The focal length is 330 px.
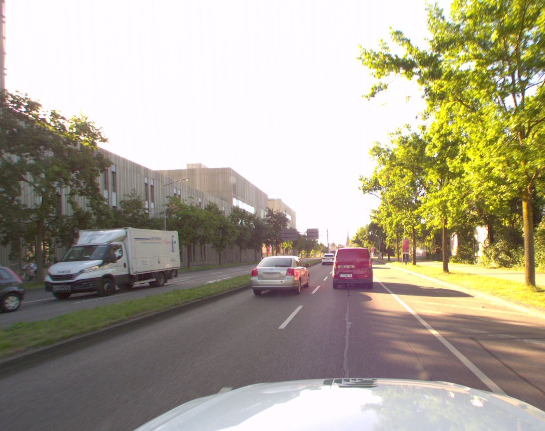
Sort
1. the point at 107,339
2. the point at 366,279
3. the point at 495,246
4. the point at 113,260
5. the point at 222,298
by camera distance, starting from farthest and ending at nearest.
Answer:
1. the point at 495,246
2. the point at 113,260
3. the point at 366,279
4. the point at 222,298
5. the point at 107,339

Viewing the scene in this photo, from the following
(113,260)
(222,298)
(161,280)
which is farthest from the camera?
(161,280)

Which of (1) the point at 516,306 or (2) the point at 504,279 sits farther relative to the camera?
(2) the point at 504,279

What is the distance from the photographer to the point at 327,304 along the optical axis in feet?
31.3

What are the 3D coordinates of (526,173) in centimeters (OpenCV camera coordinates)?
(842, -147, 971)

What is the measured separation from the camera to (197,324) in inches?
297

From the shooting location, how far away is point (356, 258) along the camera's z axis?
42.8 feet

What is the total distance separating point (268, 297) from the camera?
11707 mm

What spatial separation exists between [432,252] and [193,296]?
50.8m

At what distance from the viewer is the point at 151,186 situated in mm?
51264

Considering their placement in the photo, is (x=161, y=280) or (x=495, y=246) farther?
(x=495, y=246)

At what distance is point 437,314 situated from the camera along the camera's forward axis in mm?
7139

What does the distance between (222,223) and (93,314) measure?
145 feet

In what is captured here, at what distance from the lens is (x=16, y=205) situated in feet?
73.7

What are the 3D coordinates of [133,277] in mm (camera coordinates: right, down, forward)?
(-6288, 2998, 17343)

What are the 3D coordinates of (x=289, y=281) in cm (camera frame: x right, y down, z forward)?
(65, 221, 1117)

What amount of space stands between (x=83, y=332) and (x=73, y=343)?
1.44ft

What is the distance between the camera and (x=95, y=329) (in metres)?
6.59

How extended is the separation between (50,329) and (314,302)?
20.5ft

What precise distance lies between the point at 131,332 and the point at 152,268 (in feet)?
36.7

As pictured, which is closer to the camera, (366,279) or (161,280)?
(366,279)

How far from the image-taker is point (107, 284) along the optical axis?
591 inches

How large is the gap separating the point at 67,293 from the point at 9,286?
3.75 m
